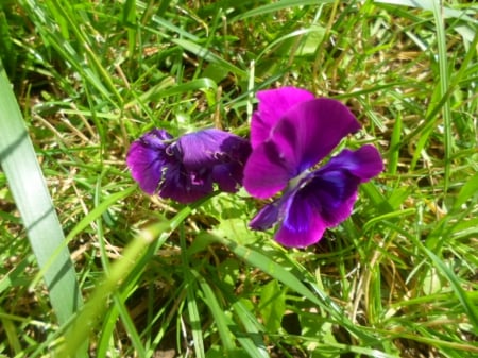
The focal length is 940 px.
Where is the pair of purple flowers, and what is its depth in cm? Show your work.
Location: (267, 164)
Endpoints: (126, 162), (381, 166)
Size in the image = √((381 − 126)² + (166 − 162)²) = 255 px
Physical size ≈ 9.3 cm
Distance = focal length × physical size / size in the image = 940 × 9.3 / 255 = 34.3 cm
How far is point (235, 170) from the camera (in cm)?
35.2
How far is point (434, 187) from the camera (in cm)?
43.9
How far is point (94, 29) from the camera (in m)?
0.443
